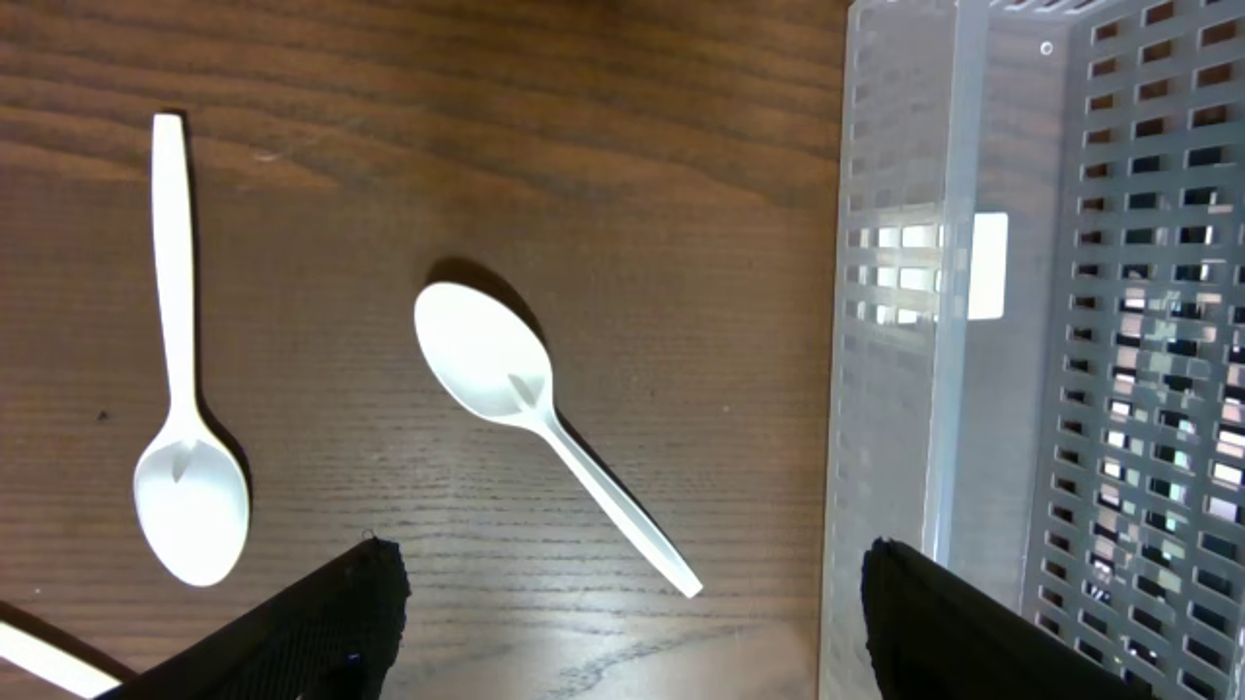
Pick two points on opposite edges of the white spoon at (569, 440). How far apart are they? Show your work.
Real size ~ 13.8 cm
Edges: (422, 293), (664, 535)
Size in the image = sqrt((664 - 422)**2 + (535 - 293)**2) = 342 px
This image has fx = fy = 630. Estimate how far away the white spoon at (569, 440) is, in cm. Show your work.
Distance = focal length * real size / size in the image = 630 * 13.8 / 342 = 25.4 cm
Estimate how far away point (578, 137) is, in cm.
23.4
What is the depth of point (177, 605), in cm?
23.5
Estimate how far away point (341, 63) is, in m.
0.22
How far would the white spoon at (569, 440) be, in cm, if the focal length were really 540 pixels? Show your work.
Distance = focal length * real size / size in the image = 540 * 13.8 / 342 = 21.8 cm
